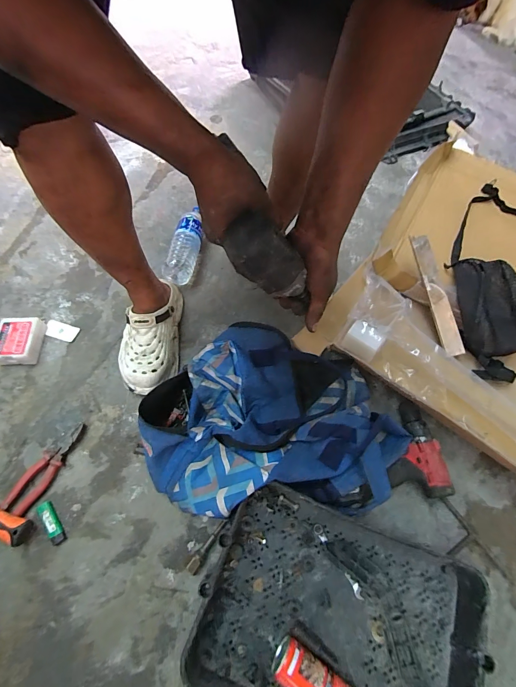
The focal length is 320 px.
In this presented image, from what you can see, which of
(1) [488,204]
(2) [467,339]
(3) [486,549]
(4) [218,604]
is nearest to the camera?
(4) [218,604]

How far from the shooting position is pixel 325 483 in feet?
1.900

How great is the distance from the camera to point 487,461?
26.85 inches

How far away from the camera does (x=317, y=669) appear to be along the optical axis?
0.460 meters

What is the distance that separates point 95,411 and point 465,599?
0.767 meters

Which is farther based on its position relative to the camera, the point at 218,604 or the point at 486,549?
the point at 486,549

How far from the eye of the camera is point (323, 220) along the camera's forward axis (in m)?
0.408

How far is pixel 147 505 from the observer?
63.2 centimetres

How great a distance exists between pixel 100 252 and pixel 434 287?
0.724 metres

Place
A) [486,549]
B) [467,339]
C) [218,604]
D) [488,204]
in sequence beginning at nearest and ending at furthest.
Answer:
[218,604] < [486,549] < [467,339] < [488,204]

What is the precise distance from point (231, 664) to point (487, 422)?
63.9cm

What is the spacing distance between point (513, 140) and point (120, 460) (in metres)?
1.666

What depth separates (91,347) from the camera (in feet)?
2.555

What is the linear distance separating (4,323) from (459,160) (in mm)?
1355

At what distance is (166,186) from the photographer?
1.029m

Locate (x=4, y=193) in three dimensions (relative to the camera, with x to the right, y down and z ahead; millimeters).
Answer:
(-780, -462, 984)

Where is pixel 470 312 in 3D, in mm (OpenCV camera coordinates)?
(498, -73, 750)

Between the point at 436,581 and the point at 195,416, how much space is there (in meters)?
0.505

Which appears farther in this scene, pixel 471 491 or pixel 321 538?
pixel 471 491

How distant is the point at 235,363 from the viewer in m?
0.642

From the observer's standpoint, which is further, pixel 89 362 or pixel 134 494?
pixel 89 362

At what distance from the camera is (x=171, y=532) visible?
2.002 ft

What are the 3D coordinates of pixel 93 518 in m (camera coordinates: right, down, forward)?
(-0.314, 0.335, 0.612)
